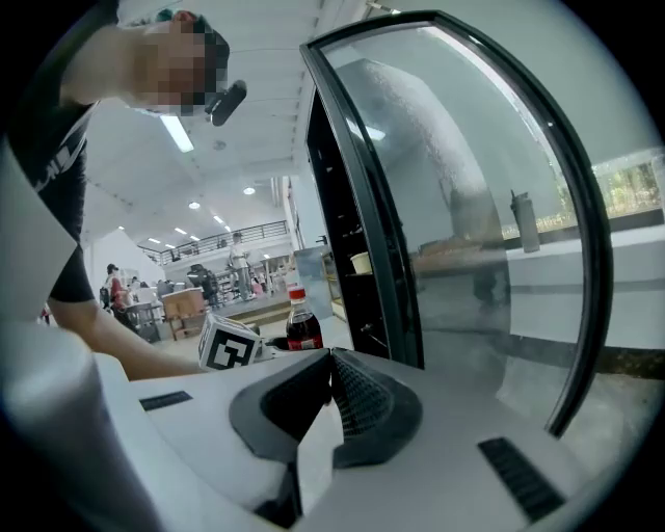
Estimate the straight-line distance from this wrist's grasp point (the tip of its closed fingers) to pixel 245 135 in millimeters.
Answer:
3154

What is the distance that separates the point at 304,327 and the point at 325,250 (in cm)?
151.3

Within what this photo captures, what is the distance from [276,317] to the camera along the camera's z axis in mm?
2101

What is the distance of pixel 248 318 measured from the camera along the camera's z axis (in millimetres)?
2182

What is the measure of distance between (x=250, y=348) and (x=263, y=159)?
3.530m

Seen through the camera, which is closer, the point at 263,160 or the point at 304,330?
the point at 304,330

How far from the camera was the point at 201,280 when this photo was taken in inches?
120.21

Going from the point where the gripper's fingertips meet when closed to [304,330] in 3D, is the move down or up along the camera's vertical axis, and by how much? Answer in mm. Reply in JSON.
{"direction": "down", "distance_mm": 56}

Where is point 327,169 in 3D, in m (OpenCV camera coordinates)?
(-0.012, -0.376, 0.536)

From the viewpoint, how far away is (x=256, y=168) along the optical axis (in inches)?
104.37

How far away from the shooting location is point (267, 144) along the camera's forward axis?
2.269 metres

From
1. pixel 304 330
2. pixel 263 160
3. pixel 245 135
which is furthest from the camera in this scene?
pixel 263 160

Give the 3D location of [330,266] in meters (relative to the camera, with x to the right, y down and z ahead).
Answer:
(-0.001, -0.028, 1.745)

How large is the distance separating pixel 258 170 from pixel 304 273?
2.521 meters

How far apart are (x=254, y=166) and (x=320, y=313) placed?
3055mm

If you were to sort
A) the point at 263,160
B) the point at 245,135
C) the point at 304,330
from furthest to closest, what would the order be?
the point at 263,160
the point at 245,135
the point at 304,330

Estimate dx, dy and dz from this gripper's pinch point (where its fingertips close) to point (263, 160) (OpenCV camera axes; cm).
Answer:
(-133.8, -221.5, 250.8)

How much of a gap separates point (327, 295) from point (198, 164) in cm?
321.9

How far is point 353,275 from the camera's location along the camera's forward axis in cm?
52.1

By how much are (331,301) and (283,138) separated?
9.346 feet

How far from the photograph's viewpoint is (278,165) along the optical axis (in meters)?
2.779

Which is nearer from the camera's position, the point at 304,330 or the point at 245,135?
the point at 304,330

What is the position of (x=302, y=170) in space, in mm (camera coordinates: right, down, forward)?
(-530, -1852, 2651)

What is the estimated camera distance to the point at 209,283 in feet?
10.461

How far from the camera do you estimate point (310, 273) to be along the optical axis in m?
1.719
